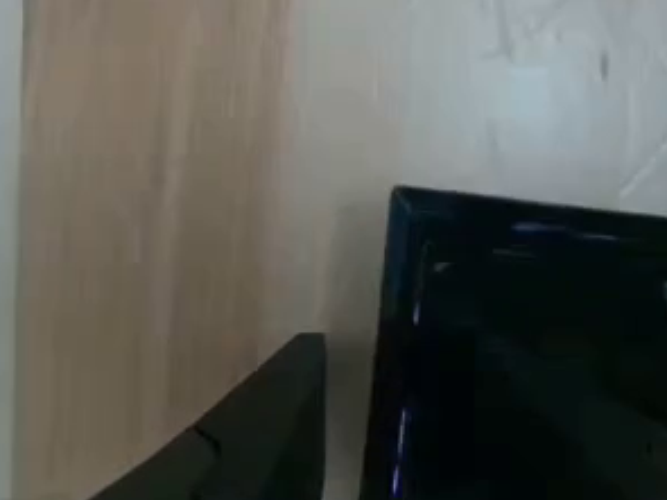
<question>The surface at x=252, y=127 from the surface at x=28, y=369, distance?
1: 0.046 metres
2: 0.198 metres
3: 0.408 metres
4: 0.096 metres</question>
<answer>1: 0.046 metres</answer>
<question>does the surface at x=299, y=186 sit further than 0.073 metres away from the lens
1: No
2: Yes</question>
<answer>2: Yes</answer>
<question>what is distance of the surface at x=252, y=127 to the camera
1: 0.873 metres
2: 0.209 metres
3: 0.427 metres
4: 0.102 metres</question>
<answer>4: 0.102 metres</answer>
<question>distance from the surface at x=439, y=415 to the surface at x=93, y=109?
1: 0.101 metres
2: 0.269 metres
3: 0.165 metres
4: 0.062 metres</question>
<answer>4: 0.062 metres</answer>
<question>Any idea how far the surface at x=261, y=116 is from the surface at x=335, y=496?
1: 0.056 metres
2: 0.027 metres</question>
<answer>1: 0.056 metres</answer>
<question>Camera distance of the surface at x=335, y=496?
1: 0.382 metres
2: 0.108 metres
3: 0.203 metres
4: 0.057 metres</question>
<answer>2: 0.108 metres</answer>
